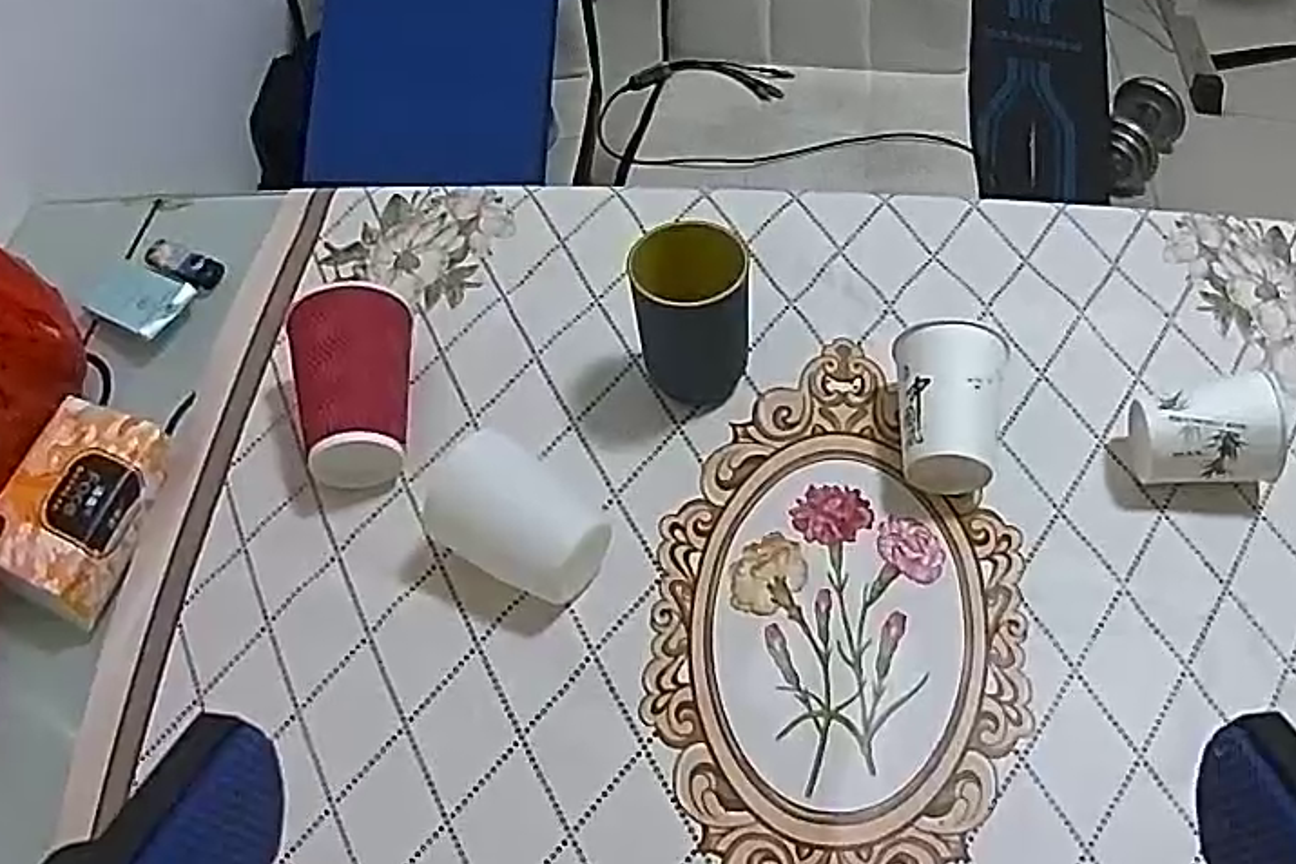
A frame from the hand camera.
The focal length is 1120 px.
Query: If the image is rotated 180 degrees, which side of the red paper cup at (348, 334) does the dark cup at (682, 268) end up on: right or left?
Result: left
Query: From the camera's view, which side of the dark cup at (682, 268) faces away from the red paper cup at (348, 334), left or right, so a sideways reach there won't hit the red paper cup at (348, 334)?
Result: right
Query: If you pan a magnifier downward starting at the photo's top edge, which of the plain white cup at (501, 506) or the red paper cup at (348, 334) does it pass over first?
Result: the red paper cup
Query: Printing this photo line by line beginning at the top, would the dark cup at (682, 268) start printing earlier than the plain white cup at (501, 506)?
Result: yes
